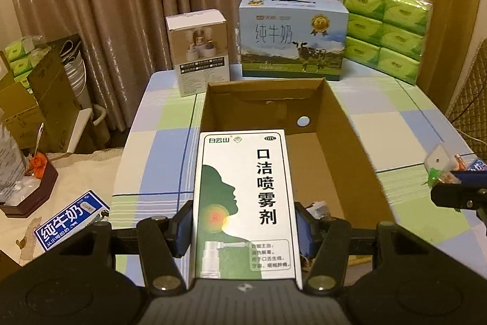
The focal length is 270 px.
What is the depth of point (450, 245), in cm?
32.0
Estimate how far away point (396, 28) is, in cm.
61.1
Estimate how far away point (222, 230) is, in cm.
12.6
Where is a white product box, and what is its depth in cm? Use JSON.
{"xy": [197, 36], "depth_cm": 56.4}
